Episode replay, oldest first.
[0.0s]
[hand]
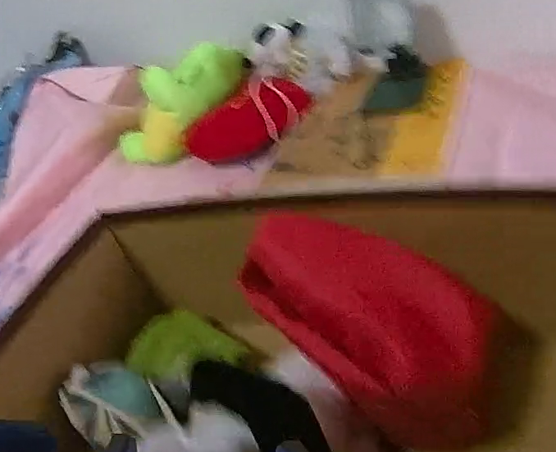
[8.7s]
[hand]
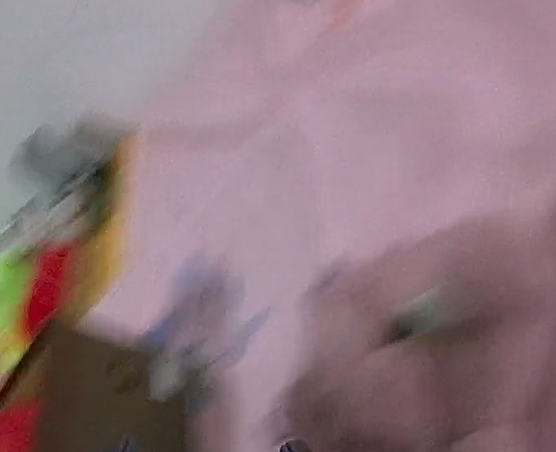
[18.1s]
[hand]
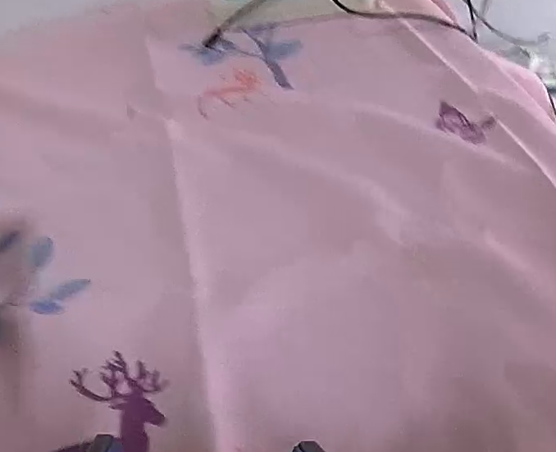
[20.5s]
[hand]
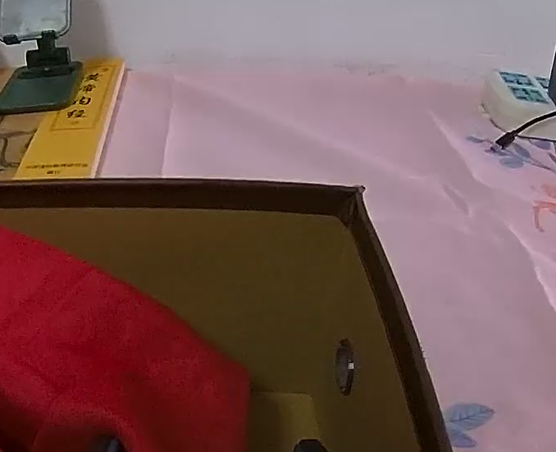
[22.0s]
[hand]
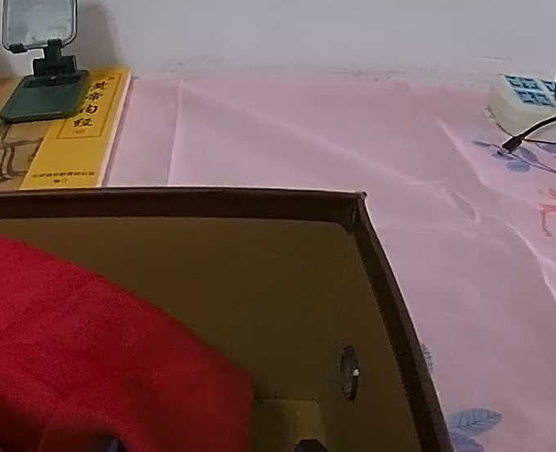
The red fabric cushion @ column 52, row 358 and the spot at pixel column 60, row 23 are 16.3 in apart.
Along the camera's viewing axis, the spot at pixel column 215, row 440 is 6.9 in out.
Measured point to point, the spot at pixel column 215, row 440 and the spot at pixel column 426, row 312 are 7.2 in apart.
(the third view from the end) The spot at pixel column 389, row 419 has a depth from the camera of 10.7 in.
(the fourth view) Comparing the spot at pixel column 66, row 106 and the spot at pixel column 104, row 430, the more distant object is the spot at pixel column 66, row 106.
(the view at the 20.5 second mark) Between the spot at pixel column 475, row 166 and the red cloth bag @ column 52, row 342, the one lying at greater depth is the spot at pixel column 475, row 166.
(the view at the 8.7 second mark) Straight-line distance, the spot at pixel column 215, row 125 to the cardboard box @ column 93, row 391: 11.2 in.
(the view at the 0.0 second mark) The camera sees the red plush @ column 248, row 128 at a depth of 25.9 in.
